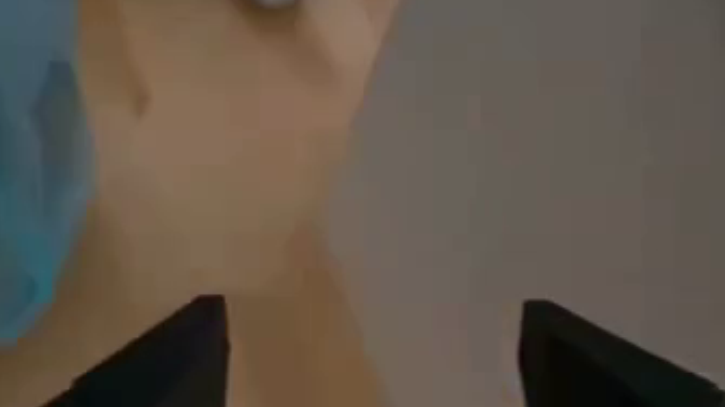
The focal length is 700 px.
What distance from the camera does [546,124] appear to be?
22.1 cm

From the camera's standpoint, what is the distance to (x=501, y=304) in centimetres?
26.4

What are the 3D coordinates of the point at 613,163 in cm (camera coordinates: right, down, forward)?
(6.9, -1.1, 20.1)

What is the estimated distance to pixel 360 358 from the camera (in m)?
0.385

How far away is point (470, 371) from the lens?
0.967ft

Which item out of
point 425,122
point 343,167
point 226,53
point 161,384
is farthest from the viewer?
point 226,53

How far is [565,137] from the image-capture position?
0.705ft

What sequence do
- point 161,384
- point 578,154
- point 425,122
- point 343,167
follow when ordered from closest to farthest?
point 161,384
point 578,154
point 425,122
point 343,167

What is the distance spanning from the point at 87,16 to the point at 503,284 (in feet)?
1.061

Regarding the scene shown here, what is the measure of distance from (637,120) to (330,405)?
235mm

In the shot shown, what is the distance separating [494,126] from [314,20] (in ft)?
0.938

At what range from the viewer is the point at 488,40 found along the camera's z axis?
0.779ft

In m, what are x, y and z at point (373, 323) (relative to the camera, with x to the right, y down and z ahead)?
(0.005, 0.064, 0.375)

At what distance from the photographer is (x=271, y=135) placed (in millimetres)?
438

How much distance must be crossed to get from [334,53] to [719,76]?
34.8 centimetres

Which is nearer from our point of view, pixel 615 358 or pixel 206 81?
pixel 615 358

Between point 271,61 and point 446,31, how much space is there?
0.753 feet

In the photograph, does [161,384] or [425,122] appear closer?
[161,384]

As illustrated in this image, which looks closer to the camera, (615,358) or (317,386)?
(615,358)

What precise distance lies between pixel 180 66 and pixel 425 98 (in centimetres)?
21.9

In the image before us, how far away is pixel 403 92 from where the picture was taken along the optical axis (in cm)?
29.6

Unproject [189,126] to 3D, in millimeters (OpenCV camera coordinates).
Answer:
(-106, -47, 421)

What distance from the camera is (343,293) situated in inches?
15.74
